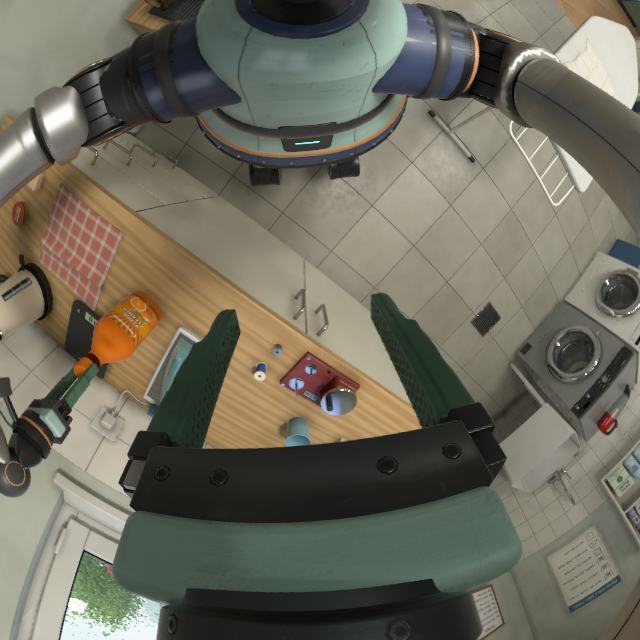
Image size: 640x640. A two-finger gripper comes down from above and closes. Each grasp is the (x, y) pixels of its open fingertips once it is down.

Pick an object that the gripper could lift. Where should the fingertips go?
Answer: [[284, 428], [311, 427]]

